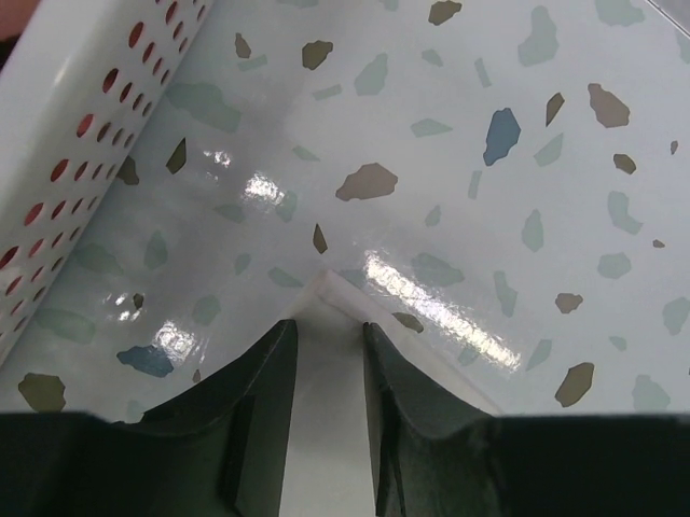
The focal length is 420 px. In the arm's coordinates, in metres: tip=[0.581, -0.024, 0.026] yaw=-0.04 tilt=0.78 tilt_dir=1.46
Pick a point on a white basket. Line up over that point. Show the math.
White basket: at (90, 69)
Spot straight below the gripper: (328, 325)
Gap right in the picture ≈ -0.040 m
Gap up in the picture ≈ 0.059 m
Picture right, in the arm's axes = (cos(yaw), sin(yaw)) = (cos(-0.04), sin(-0.04)) = (0.999, -0.040)
Picture up, in the arm's axes = (-sin(yaw), cos(yaw)) = (0.040, 0.999)
Move = gap right · picture right + gap up · picture up = -0.040 · (0.999, -0.040) + 0.059 · (0.040, 0.999) = (-0.038, 0.061) m
Goal = tip + move = (0.581, -0.024) + (-0.038, 0.061) = (0.543, 0.037) m
Distance to move = √((-0.038)² + 0.061²) = 0.072 m
Lined up already (within 0.02 m)? 0.072 ≥ 0.02, so no
